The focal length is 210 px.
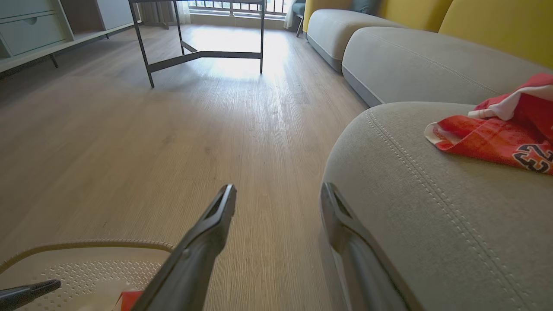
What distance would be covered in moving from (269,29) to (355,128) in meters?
3.369

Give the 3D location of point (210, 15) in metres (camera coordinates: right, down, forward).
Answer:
(-0.961, -2.069, 3.145)

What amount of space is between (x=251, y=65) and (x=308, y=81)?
0.499 metres

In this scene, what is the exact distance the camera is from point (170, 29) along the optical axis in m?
2.710

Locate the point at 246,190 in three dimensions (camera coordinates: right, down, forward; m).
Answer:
(-0.086, 0.103, 0.636)

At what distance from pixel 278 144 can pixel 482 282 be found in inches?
28.00

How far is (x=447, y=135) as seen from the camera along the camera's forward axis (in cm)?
24.6

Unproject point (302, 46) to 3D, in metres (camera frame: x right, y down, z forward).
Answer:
(0.294, -1.169, 2.297)

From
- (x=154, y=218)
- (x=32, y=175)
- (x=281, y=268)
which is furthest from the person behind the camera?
(x=32, y=175)

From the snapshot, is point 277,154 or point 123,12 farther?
point 123,12

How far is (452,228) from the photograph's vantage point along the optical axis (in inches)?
7.08

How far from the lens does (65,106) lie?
98.7 centimetres

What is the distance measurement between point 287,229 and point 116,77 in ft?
4.667

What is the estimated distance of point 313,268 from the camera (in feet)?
1.536

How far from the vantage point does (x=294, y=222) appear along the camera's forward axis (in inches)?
22.04

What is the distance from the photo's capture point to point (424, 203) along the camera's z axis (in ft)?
0.678

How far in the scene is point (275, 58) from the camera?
184.9 centimetres

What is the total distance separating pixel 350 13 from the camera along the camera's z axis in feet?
6.029

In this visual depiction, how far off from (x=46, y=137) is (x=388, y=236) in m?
1.154

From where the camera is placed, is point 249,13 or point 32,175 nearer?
point 32,175

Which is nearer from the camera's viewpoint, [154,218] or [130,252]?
[130,252]

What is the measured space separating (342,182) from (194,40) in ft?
8.033

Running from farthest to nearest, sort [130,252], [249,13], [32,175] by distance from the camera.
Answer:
[249,13] → [32,175] → [130,252]
